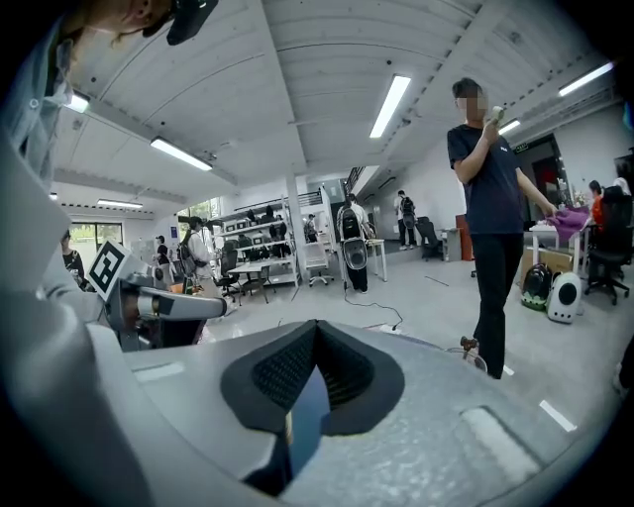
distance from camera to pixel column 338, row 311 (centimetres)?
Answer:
It's 182.1 cm away.
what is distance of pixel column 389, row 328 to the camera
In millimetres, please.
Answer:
1241 mm.
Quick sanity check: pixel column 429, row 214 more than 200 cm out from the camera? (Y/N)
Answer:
Y.
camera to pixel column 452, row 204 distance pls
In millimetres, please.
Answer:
Its depth is about 2689 mm.
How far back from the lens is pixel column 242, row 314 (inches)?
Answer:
Looks like 81.7 in.
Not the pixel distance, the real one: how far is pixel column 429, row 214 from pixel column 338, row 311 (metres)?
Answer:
About 3.632 m, straight-line.
